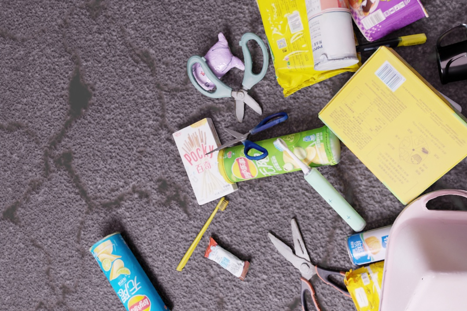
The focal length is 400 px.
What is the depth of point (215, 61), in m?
0.766
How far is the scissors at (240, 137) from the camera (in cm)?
74.1
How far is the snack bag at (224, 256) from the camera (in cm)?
80.5
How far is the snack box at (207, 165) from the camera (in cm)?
80.9
